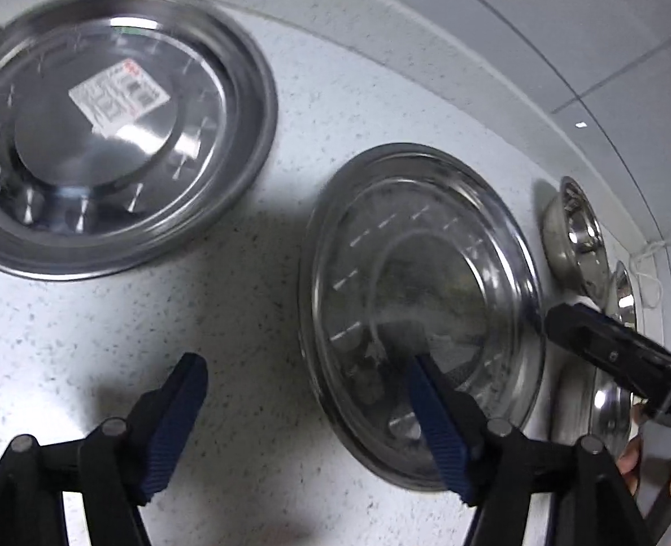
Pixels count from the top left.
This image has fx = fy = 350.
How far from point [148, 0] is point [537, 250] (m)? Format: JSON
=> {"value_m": 0.351}
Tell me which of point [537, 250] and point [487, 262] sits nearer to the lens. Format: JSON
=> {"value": "point [487, 262]"}
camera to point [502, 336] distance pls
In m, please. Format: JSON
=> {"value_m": 0.219}
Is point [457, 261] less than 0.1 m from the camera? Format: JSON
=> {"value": false}
